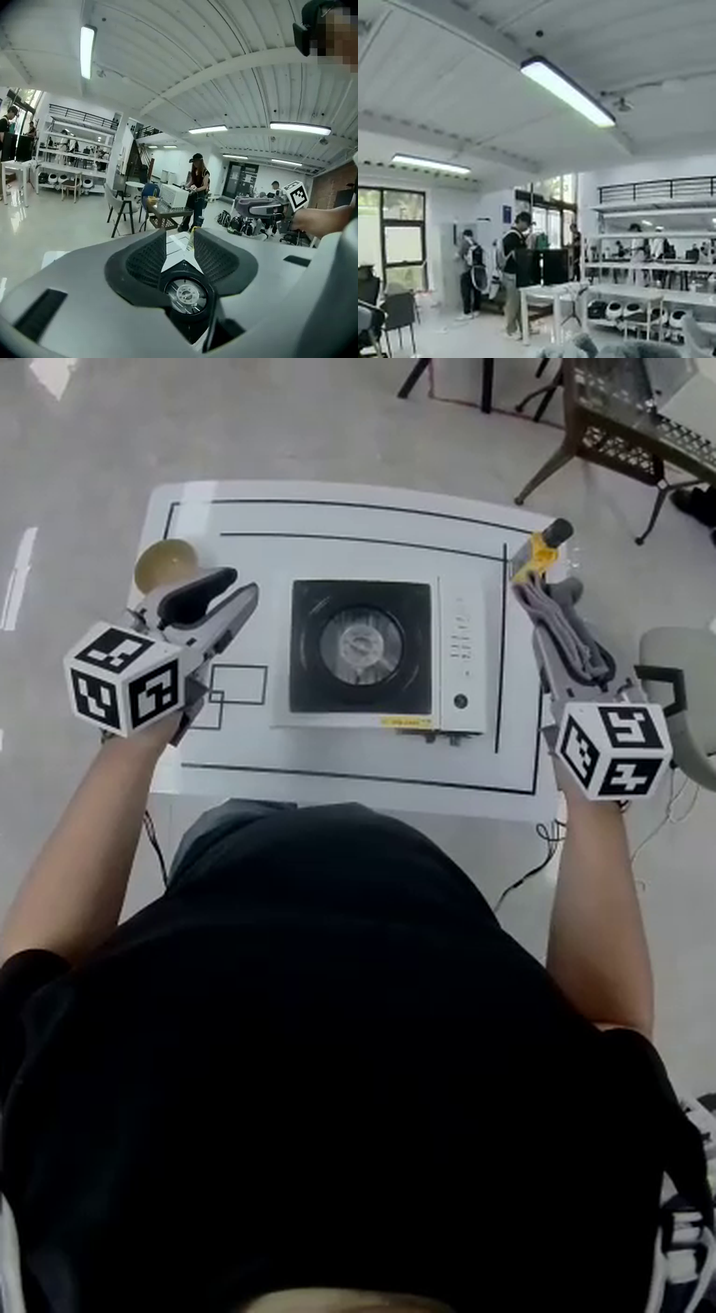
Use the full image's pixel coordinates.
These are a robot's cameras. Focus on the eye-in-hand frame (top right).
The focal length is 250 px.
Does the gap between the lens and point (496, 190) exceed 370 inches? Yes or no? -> no
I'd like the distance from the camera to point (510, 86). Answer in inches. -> 117.0 inches
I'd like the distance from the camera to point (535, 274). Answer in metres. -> 3.117 metres
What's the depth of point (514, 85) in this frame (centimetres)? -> 293.8 centimetres
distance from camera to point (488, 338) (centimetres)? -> 319.6 centimetres
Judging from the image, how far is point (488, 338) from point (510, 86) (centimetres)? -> 327.4 centimetres
